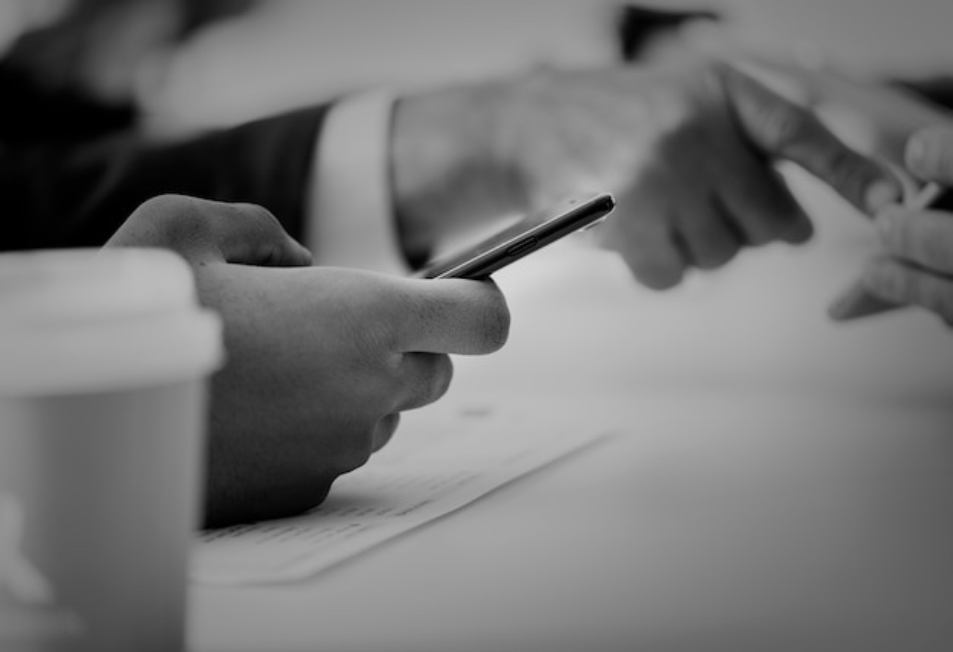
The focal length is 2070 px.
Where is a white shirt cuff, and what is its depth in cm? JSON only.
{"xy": [353, 189], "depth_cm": 82.9}
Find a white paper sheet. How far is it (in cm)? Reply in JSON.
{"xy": [393, 494], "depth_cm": 61.3}
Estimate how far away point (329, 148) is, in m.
0.820
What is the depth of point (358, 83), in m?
0.852
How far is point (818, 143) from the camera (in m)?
0.811
